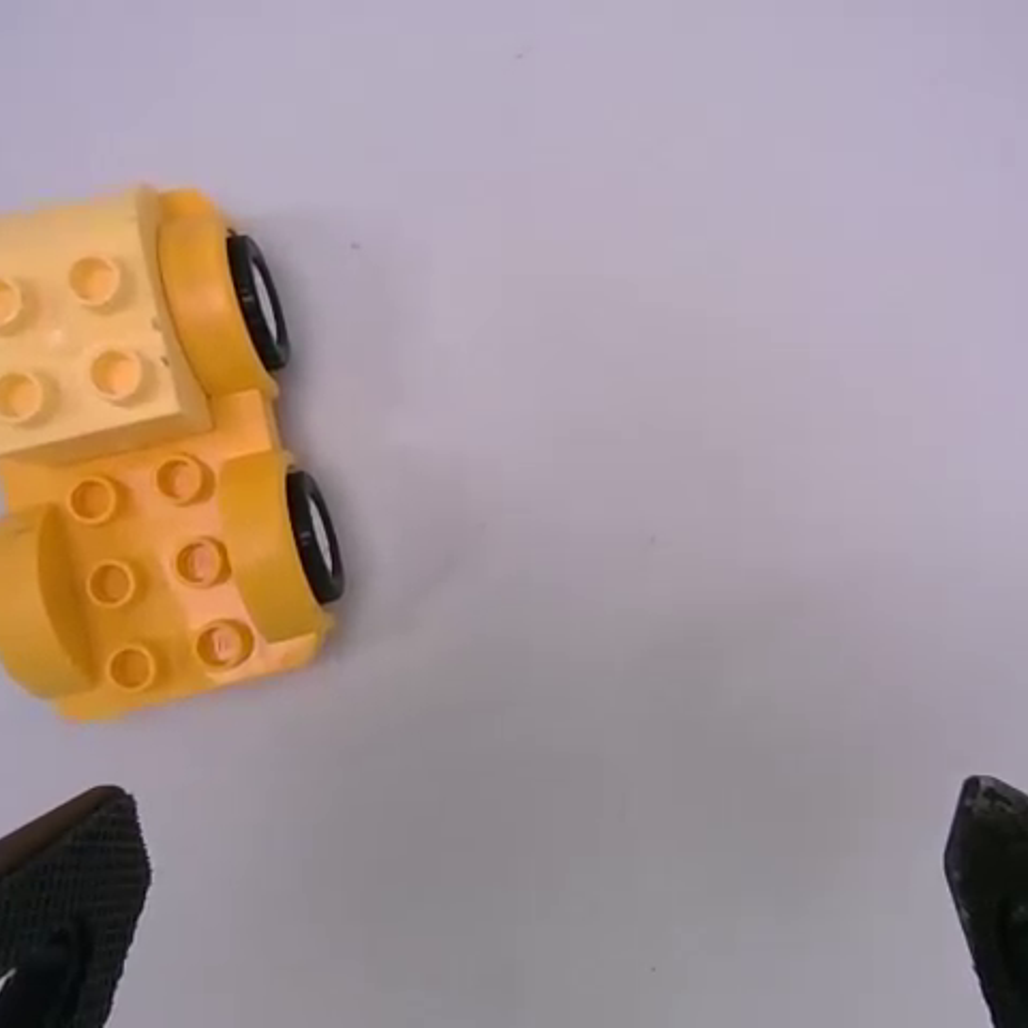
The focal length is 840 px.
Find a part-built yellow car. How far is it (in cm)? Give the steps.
Pixel: (148, 568)
Endpoints: (70, 205), (188, 696)
Size in the image = sqrt((188 - 70)^2 + (696 - 205)^2) = 505 px
Real size: about 9.0 cm
Depth = focal length * real size / size in the image = 840 * 9.0 / 505 = 15.0 cm
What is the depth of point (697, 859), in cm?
18.2
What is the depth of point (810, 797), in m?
0.18
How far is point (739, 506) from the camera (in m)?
0.18
